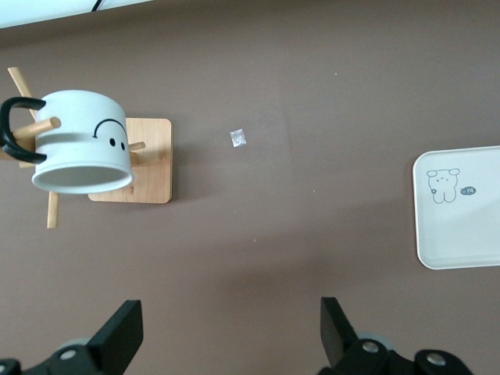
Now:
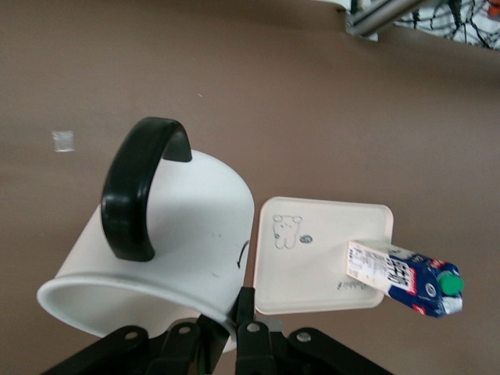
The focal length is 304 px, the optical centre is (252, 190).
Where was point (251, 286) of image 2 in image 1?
[415, 243]
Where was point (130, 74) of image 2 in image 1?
[276, 72]
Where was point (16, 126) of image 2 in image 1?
[206, 134]
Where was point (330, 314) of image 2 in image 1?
out of view
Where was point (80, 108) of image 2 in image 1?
[244, 109]
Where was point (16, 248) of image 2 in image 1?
[219, 223]
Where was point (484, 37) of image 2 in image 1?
out of view
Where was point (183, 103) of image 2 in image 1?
[323, 85]
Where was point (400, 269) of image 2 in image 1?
out of view
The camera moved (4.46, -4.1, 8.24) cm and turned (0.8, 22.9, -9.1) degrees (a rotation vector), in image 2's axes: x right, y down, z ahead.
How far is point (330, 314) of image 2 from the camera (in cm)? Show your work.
In image 1: out of view, so can't triangulate
Depth by eye ≈ 62.2 cm
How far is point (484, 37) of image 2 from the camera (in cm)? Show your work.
In image 1: out of view, so can't triangulate
Depth by eye ≈ 72.8 cm
